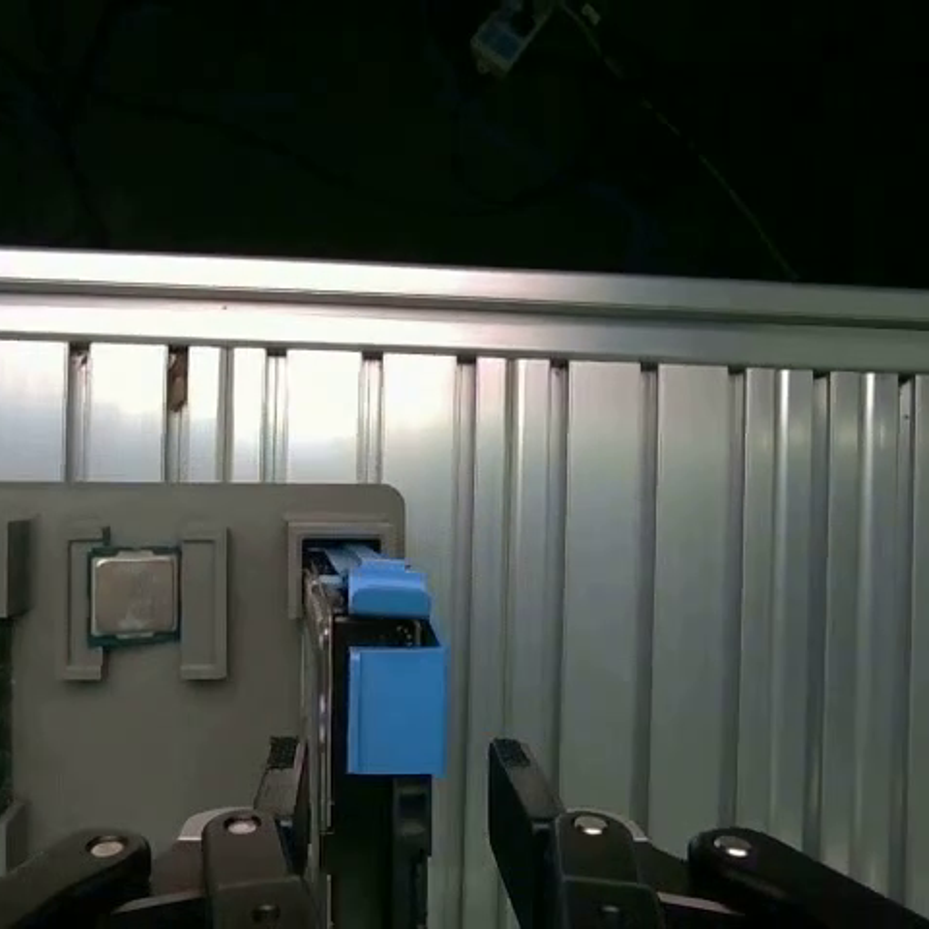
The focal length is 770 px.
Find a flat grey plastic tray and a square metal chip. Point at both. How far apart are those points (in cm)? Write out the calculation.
Flat grey plastic tray: pixel (252, 525), depth ≈ 30.7 cm
Square metal chip: pixel (130, 595), depth ≈ 29.5 cm
Difference across the image ≈ 5.2 cm
Depth difference = 30.7 - 29.5 = 1.2 cm
Distance = √(difference across the image² + depth difference²) = √(5.2² + 1.2²) = 5.3 cm
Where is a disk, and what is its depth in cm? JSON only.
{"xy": [388, 686], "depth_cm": 15.7}
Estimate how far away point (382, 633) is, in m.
0.162
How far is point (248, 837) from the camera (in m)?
0.105
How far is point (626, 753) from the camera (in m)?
0.326
